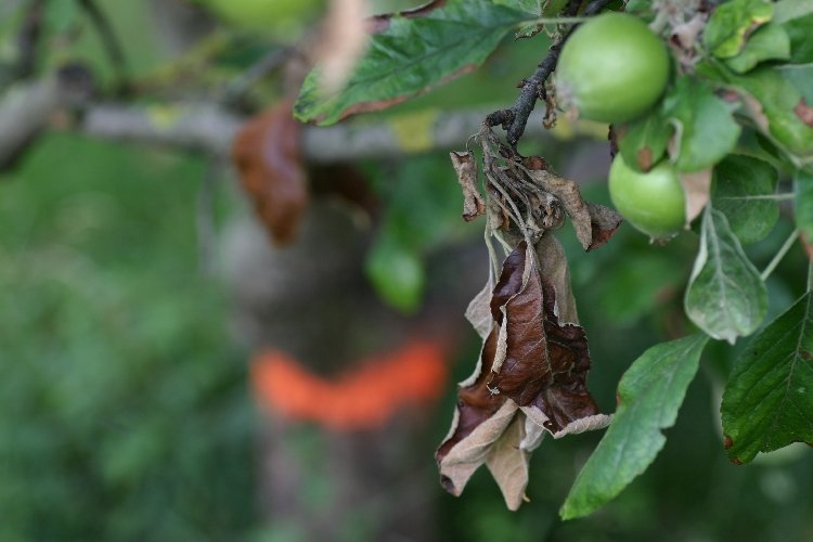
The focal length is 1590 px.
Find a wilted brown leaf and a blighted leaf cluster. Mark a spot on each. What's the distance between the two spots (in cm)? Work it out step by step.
Wilted brown leaf: at (542, 350), depth ≈ 47.2 cm
Blighted leaf cluster: at (524, 322), depth ≈ 46.8 cm
Offset in the image plane ≈ 1.0 cm
Depth offset = 47.2 − 46.8 = 0.4 cm
Straight-line distance = √(offset in the image plane² + depth offset²) = √(1.0² + 0.4²) = 1.1 cm
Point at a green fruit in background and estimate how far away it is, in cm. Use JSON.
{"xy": [611, 68], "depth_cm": 41.4}
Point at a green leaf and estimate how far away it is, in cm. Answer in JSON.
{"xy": [635, 423], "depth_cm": 46.1}
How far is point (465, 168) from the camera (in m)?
0.468
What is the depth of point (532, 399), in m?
0.472
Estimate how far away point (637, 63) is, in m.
0.415
